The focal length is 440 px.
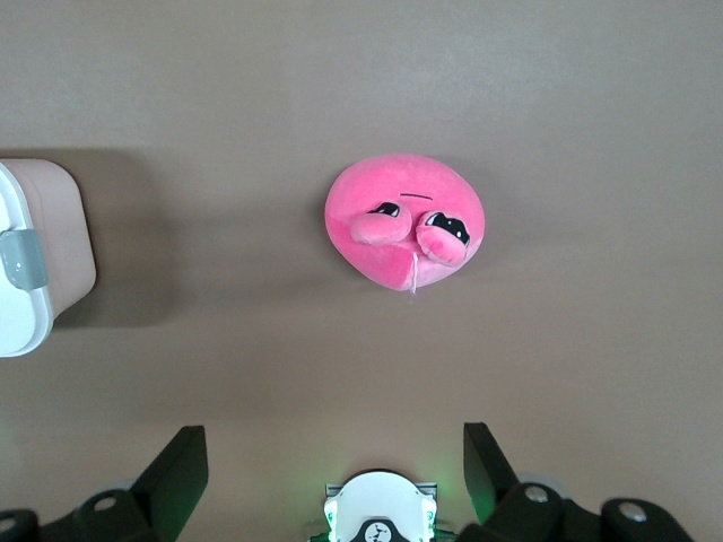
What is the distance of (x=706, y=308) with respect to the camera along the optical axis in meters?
0.611

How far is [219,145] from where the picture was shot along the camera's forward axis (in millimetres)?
563

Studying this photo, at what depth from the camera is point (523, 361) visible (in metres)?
0.646

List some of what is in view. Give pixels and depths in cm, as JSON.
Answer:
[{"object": "box", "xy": [38, 265], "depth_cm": 45.4}, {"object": "toy", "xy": [404, 221], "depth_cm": 41.3}]

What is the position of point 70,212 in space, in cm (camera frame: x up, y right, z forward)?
(7.4, -36.0, 53.1)

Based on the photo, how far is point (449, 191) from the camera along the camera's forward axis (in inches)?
18.75

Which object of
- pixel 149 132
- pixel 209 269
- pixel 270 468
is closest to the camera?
pixel 149 132

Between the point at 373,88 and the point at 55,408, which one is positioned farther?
the point at 55,408

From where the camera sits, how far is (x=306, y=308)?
631 mm

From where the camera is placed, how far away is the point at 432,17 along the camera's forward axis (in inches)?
20.08

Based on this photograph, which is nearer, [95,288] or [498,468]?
[498,468]

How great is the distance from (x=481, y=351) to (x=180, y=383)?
0.464m

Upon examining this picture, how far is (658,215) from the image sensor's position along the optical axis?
0.573 m

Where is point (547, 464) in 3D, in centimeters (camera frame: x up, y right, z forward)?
(-31.1, 29.6, 70.2)

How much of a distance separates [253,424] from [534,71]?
0.642 m

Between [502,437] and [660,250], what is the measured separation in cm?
35.9

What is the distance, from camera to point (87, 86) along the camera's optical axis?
0.545 m

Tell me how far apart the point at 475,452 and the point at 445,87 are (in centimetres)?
49.5
